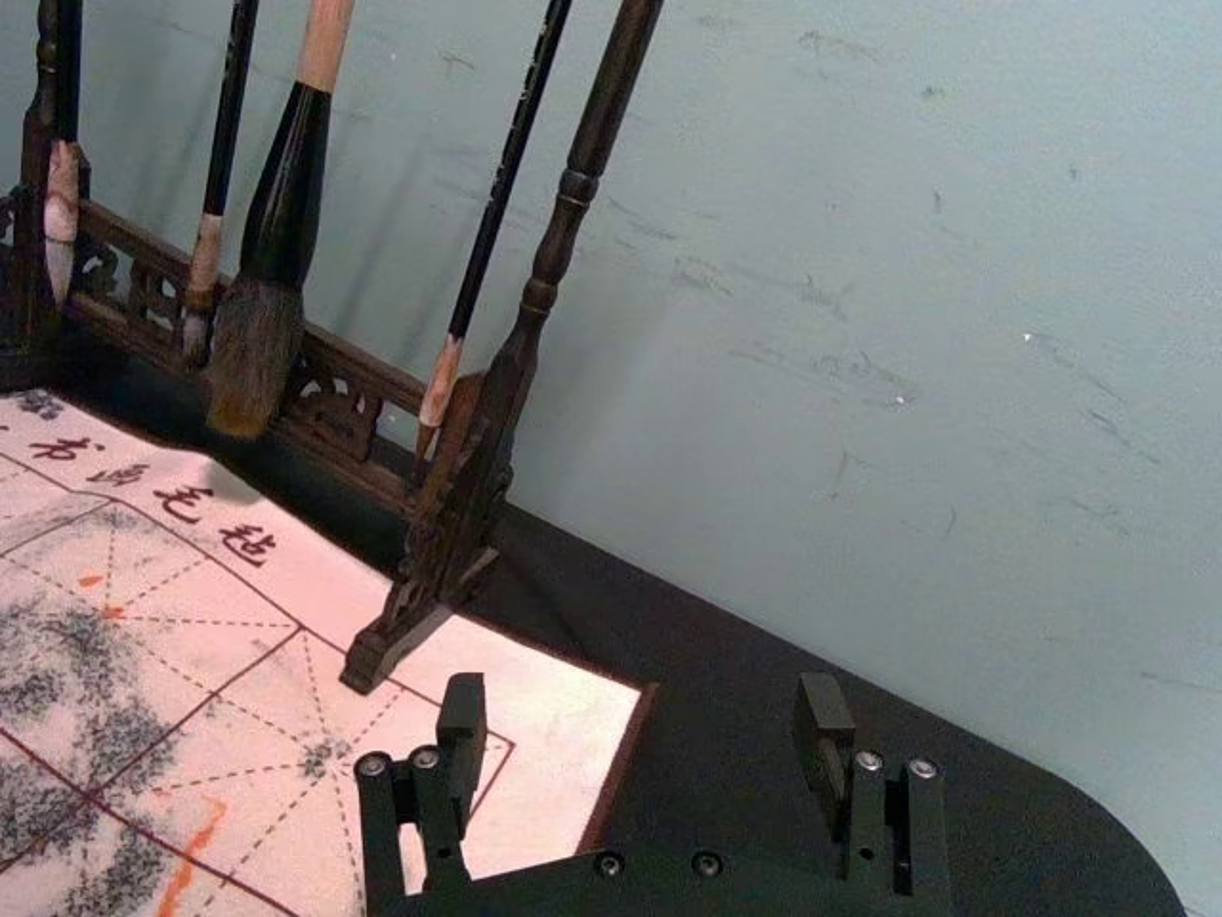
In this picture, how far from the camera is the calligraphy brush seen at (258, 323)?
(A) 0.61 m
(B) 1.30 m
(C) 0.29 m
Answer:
C
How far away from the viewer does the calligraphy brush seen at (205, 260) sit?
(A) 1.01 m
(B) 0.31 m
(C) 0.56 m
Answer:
B
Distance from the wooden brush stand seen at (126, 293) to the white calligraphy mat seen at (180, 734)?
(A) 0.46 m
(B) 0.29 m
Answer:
B
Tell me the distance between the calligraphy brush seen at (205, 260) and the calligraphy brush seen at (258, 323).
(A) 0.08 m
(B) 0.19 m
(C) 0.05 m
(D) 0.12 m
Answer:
C
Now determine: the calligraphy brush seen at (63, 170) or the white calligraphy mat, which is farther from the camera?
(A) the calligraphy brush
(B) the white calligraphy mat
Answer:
A
